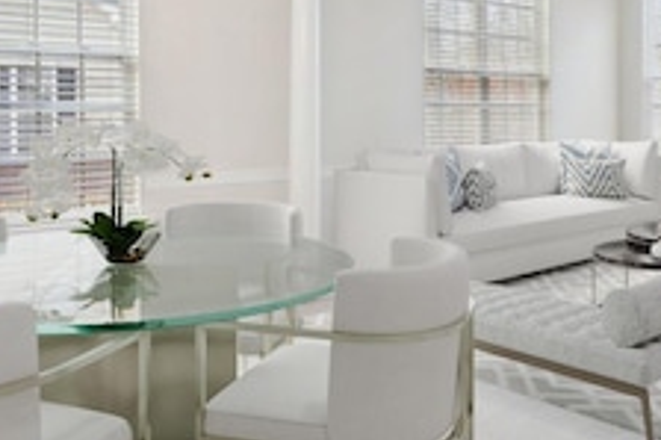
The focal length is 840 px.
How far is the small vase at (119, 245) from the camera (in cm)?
261.7
